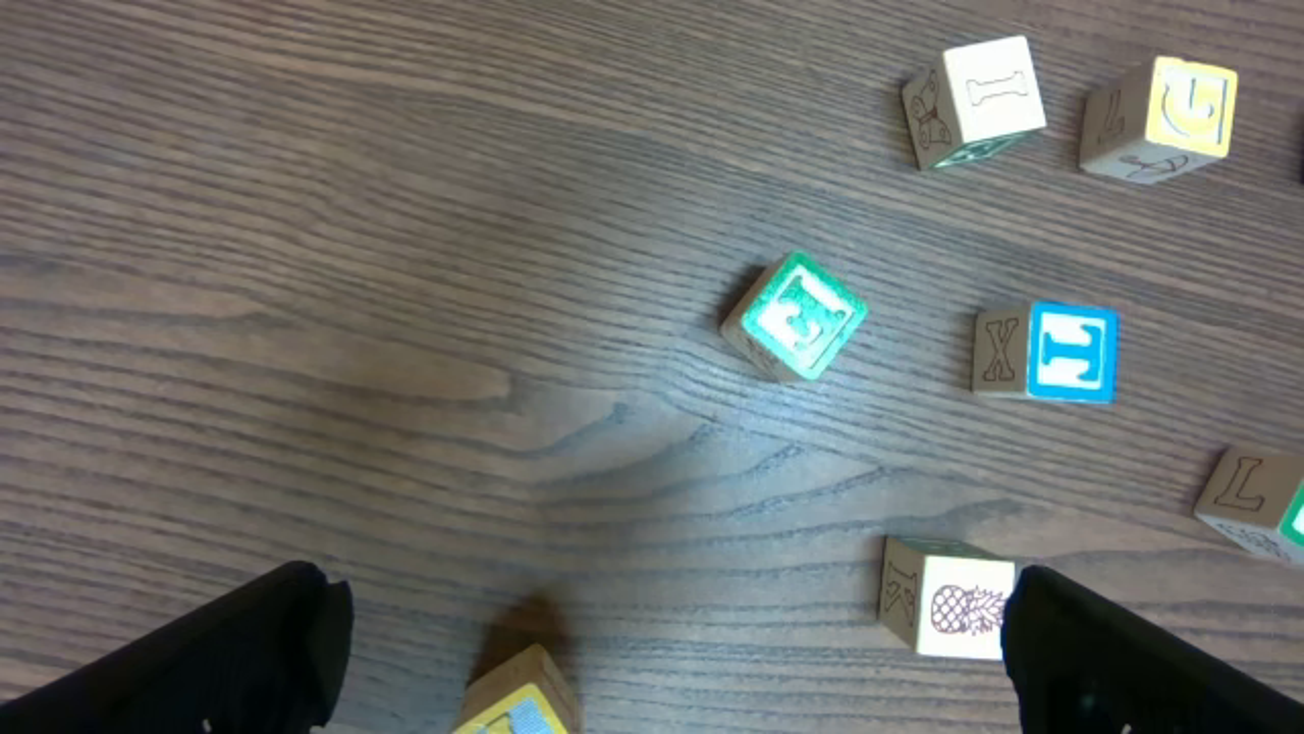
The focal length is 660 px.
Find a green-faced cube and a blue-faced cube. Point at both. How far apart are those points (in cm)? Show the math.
Green-faced cube: at (795, 319), depth ≈ 20.1 cm
Blue-faced cube: at (1044, 343), depth ≈ 21.0 cm
Gap in the image plane ≈ 8.2 cm
Depth gap = 21.0 - 20.1 = 0.9 cm
Total distance = sqrt(gap in the image plane^2 + depth gap^2) = sqrt(8.2^2 + 0.9^2) = 8.2 cm
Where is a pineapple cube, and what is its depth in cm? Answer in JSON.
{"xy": [948, 582], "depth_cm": 20.3}
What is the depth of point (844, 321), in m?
0.202
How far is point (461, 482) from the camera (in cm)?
21.9
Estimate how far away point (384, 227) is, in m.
0.220
